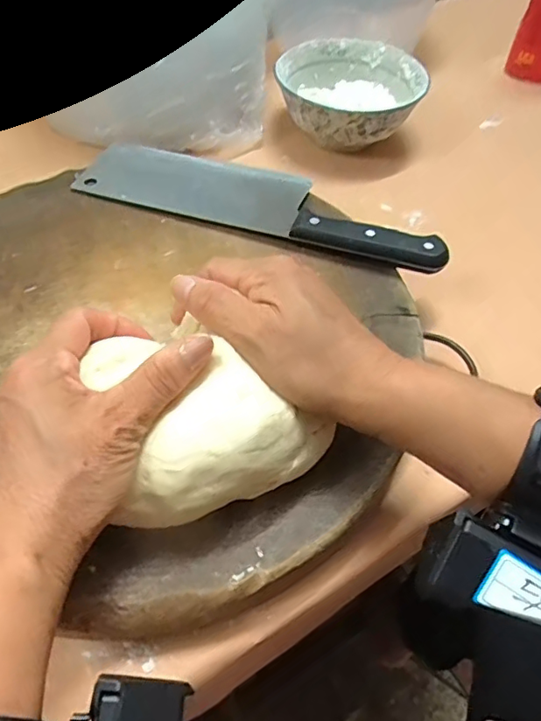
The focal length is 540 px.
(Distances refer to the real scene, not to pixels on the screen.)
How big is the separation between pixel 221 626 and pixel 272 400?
12.8 cm

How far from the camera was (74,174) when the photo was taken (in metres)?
0.439

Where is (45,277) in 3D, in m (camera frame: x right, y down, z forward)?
(-0.154, -0.057, 0.367)

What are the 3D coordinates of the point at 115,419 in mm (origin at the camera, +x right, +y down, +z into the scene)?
(-63, 24, 219)

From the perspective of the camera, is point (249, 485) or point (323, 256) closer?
point (249, 485)

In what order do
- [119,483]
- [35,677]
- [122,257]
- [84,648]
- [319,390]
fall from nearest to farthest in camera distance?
[35,677]
[119,483]
[319,390]
[84,648]
[122,257]

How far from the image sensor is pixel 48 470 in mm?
202

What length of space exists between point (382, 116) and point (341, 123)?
0.120ft

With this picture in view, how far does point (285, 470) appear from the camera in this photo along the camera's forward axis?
0.255m

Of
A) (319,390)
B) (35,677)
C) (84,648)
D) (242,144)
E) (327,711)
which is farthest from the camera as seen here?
(327,711)

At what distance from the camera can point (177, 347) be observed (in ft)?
0.764

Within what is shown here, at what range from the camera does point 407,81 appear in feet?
1.802

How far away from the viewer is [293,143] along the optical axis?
1.809 ft

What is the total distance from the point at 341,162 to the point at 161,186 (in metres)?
0.203

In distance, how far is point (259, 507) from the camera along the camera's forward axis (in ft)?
0.905

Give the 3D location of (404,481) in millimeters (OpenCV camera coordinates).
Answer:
(81, 73, 322)

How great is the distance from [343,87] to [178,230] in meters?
0.303

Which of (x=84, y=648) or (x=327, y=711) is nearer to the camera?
(x=84, y=648)

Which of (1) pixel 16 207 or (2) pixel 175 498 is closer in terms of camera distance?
(2) pixel 175 498

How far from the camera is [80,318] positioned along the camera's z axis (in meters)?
0.248

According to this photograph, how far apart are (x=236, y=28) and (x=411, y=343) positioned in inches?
14.27

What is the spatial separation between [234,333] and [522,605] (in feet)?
0.545

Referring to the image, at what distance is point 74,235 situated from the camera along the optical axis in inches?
15.63
